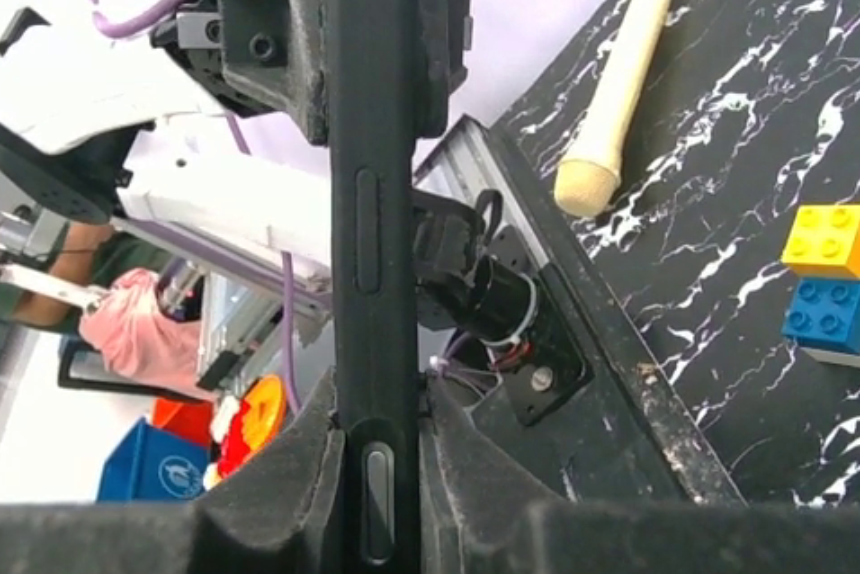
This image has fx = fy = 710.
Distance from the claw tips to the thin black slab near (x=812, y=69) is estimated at 18 in.
